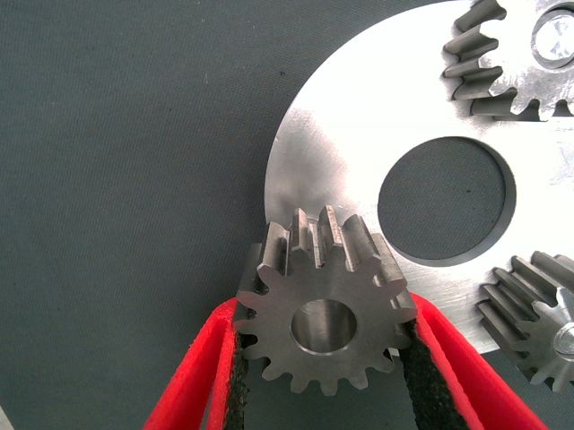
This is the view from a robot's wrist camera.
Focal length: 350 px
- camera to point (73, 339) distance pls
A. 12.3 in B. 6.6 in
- B
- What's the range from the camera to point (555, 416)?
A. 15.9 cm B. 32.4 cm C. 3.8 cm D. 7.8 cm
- A
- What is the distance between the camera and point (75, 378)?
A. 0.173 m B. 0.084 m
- A
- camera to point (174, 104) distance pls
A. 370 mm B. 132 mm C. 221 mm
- B
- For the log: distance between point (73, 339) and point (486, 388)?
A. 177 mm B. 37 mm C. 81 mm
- A
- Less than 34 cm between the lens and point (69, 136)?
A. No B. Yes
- B
